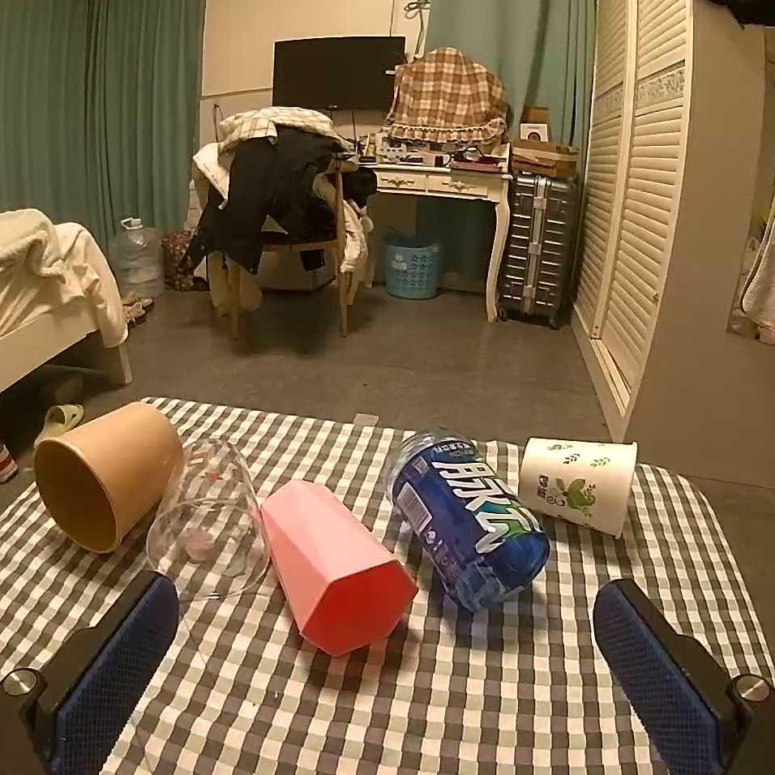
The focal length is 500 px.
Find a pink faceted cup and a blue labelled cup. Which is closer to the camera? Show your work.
Pink faceted cup: pixel (336, 575), depth ≈ 23.1 cm
Blue labelled cup: pixel (470, 518), depth ≈ 26.8 cm
Compare the depths: 23.1 < 26.8
Answer: pink faceted cup
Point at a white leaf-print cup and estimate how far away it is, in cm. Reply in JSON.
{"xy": [580, 485], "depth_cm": 32.5}
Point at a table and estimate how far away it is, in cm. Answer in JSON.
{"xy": [430, 741], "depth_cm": 21.4}
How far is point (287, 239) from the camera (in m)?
1.729
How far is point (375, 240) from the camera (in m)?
2.568
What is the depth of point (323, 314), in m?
2.271
